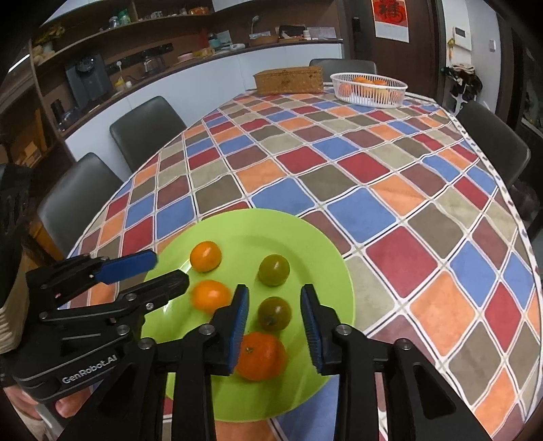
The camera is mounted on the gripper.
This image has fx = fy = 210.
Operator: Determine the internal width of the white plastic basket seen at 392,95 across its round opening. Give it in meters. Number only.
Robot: 0.247
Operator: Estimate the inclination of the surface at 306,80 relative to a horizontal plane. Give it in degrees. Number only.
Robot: 83
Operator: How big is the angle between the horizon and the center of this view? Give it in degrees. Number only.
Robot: 46
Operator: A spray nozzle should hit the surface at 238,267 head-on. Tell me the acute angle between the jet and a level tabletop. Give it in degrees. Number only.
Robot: 86
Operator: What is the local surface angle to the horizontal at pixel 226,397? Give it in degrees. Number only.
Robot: 18
